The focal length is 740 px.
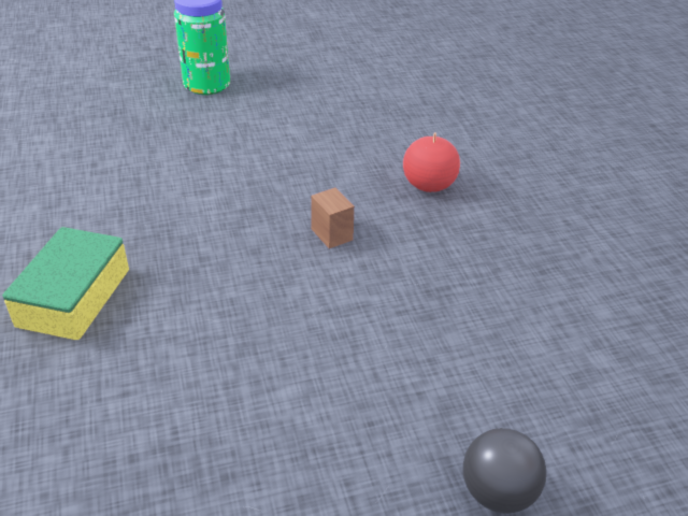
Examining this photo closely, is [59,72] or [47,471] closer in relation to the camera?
[47,471]

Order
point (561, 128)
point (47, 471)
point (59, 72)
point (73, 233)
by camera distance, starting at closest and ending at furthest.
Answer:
point (47, 471)
point (73, 233)
point (561, 128)
point (59, 72)

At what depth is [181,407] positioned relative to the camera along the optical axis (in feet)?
1.909

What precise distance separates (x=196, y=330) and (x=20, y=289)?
5.86 inches

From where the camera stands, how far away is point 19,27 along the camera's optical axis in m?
1.105

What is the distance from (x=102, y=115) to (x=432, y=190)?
42.6 centimetres

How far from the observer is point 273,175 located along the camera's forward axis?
82.7 centimetres

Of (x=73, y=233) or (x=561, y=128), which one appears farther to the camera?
(x=561, y=128)

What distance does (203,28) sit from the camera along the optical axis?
0.899 meters

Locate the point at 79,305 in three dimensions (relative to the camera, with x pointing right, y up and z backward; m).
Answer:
(-0.222, -0.040, -0.621)

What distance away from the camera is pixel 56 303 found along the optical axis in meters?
0.611

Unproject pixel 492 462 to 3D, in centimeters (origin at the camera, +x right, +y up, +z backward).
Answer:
(9.9, -13.5, -49.1)

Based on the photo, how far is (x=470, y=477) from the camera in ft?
1.645

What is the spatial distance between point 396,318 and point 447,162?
0.200 m

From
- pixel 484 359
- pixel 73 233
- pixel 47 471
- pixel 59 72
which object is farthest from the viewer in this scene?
pixel 59 72

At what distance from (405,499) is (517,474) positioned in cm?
8.6

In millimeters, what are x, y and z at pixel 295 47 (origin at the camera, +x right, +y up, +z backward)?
(-71, 305, -1076)

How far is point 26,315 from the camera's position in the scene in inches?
24.63

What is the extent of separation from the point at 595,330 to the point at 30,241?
0.543m

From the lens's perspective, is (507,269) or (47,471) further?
(507,269)

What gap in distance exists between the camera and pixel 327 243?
733mm

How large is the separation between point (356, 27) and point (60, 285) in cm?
68.3

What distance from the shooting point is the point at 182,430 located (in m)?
0.566
